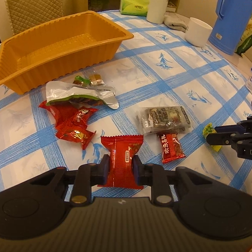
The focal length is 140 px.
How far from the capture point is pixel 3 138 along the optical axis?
0.588ft

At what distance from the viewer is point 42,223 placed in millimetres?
40

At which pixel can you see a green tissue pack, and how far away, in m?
(134, 7), 0.440 m

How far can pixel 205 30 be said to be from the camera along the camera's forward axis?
326mm

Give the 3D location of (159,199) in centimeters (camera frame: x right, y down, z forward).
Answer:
(1.6, 3.5, 6.1)

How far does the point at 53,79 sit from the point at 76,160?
6.60 inches

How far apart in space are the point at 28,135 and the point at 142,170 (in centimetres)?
18.7

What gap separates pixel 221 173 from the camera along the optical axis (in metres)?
0.193

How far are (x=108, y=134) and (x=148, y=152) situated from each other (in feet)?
0.205

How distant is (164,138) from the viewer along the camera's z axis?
200mm

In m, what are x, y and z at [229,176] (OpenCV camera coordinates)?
(0.177, 0.087, 0.190)

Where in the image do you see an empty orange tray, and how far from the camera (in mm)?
[28,77], 196 mm

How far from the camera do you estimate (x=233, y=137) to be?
0.495ft

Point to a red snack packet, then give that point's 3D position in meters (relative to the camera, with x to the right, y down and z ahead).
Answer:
[122, 154], at (-0.003, 0.031, 0.152)

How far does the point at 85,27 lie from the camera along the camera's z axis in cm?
33.3

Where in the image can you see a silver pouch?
(79, 93)

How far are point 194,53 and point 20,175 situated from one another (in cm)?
50.7

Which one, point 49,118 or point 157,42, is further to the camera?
point 157,42

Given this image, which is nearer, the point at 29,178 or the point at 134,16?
the point at 29,178

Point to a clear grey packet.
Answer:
(164, 119)

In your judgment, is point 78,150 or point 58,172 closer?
point 58,172

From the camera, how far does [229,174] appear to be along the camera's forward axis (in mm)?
192

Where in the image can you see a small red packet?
(171, 148)
